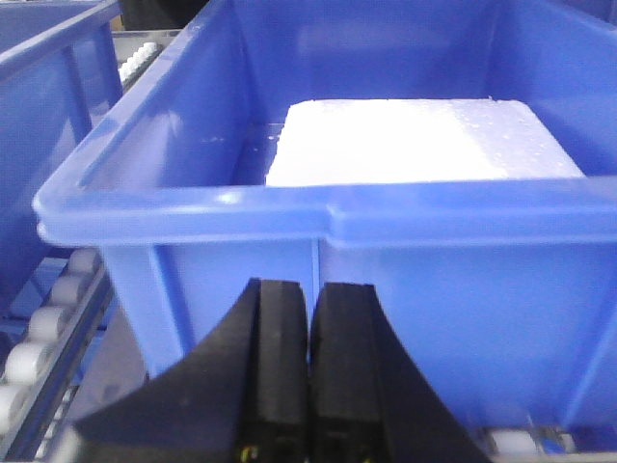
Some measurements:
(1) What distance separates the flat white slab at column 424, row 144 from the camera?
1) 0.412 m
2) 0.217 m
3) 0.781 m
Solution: 1)
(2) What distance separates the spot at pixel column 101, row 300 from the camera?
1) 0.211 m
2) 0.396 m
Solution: 2)
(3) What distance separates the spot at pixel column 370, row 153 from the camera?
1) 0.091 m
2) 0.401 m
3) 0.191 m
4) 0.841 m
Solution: 2)
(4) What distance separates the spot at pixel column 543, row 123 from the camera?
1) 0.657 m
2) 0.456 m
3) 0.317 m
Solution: 2)
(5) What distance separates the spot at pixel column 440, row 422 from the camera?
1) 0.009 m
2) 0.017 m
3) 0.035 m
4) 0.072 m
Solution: 4)
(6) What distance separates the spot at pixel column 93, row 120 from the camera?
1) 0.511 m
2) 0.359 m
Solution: 1)
